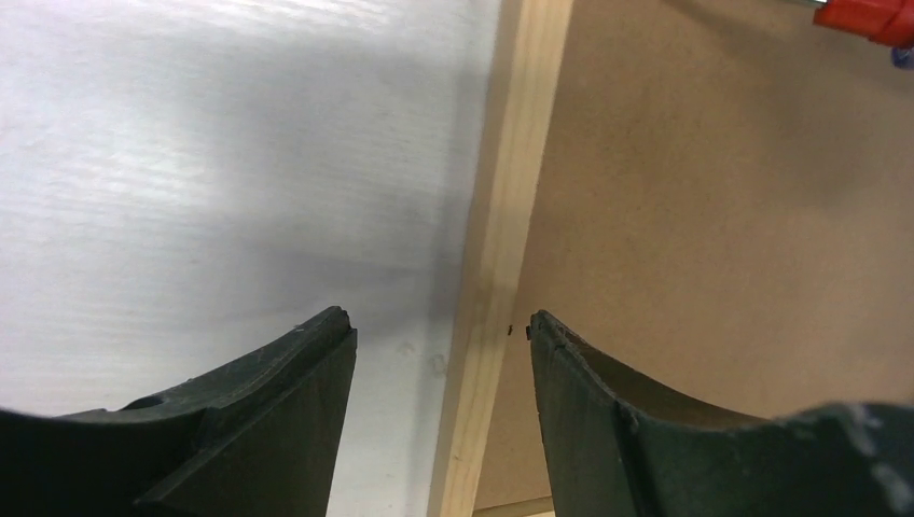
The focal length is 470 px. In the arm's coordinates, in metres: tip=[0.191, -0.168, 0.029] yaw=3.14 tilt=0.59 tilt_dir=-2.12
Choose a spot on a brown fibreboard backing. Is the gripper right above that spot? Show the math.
Brown fibreboard backing: at (718, 259)
Going straight down, the gripper lands at: (419, 287)
Error right in the image: about 0.137 m
Error up in the image: about -0.004 m
Image right, in the arm's axes = (cos(yaw), sin(yaw)) = (cos(3.14), sin(3.14)) = (-1.000, 0.002)
Image up, in the arm's axes = (-sin(yaw), cos(yaw)) = (-0.002, -1.000)
Move = error right * image right + error up * image up = 0.137 * (-1.000, 0.002) + (-0.004) * (-0.002, -1.000) = (-0.137, 0.004) m
Target = tip + move = (0.191, -0.168) + (-0.137, 0.004) = (0.054, -0.164) m
Length of the move = sqrt((-0.137)^2 + 0.004^2) = 0.137 m
Lined up (within 0.02 m)? 0.137 >= 0.02, so no
